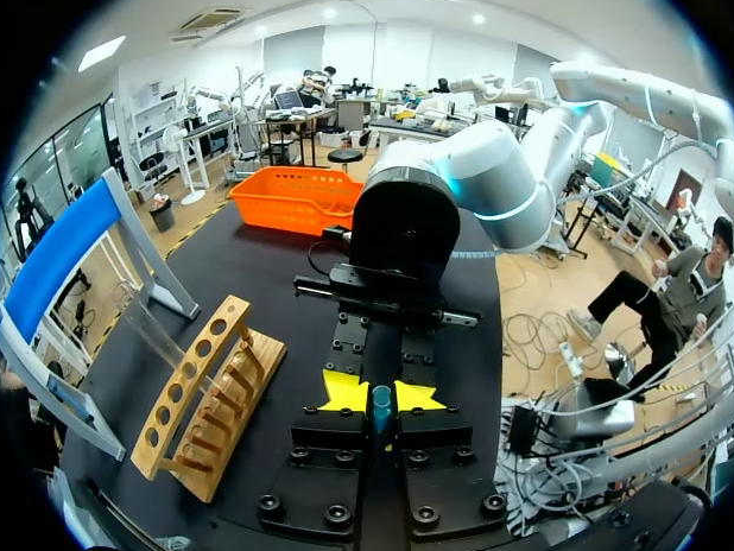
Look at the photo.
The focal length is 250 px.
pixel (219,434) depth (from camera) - 0.21 meters
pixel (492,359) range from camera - 0.31 meters
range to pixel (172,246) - 1.73 meters
